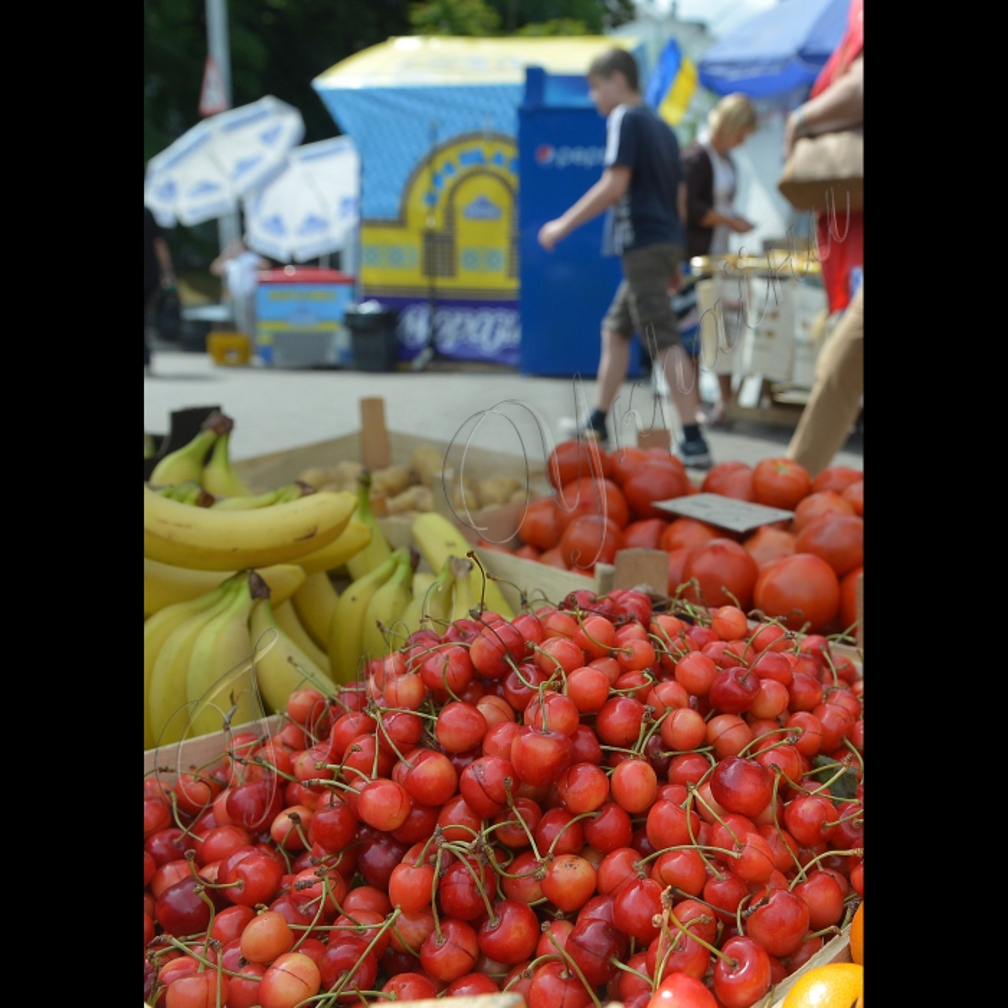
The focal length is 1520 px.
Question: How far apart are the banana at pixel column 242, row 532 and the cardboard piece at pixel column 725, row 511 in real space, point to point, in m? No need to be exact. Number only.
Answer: 0.4

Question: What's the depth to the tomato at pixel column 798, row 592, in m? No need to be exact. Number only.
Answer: 1.2

